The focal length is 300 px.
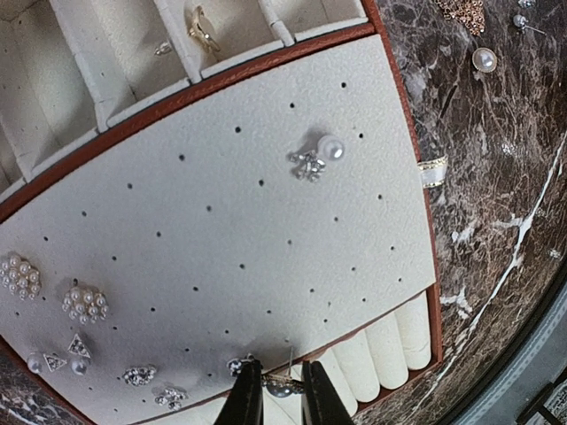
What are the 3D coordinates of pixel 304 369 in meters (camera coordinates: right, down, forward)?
(0.008, 0.046, 0.081)

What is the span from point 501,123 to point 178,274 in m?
0.16

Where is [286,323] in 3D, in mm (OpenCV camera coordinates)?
(3, 34, 91)

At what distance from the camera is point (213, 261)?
78 mm

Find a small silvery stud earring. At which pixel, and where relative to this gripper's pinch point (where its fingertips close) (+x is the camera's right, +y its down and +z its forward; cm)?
[283, 385], offset (0.0, -0.4, -1.4)

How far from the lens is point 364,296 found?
3.76 inches

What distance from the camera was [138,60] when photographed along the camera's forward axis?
75 mm

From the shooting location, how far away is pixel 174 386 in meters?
0.09

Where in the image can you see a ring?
(202, 27)

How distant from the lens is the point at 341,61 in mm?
68

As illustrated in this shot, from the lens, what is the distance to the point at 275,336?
9.2cm

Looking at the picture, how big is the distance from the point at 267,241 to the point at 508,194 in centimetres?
14.5

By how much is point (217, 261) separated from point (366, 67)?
0.06 metres

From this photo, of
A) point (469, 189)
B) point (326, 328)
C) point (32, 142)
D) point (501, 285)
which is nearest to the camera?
point (32, 142)

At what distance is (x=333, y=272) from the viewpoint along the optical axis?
89mm

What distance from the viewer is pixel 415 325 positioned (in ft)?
0.37

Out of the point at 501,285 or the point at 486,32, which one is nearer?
the point at 486,32

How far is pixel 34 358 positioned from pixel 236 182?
0.293 feet

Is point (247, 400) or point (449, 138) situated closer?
point (247, 400)
